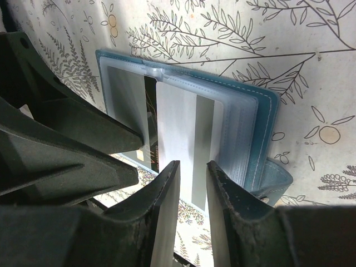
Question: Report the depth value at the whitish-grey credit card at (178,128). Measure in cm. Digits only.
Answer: 15.9

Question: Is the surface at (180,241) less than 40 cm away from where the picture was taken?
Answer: yes

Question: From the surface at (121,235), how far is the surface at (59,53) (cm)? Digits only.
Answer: 27.3

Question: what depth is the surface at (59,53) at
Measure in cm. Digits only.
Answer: 26.9

